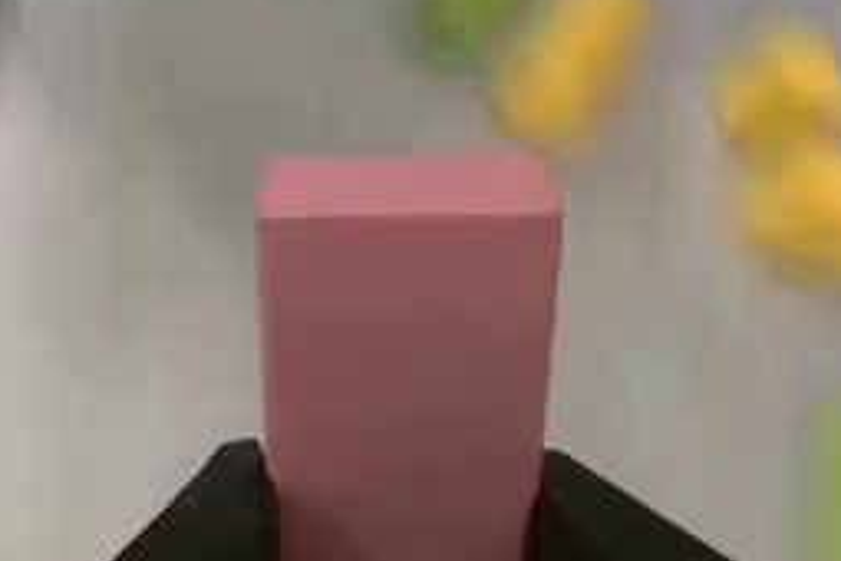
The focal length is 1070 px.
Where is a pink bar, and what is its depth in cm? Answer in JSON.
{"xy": [404, 460], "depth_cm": 9.1}
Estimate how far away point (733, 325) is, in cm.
35.8
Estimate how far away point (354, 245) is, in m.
0.085
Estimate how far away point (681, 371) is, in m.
0.340
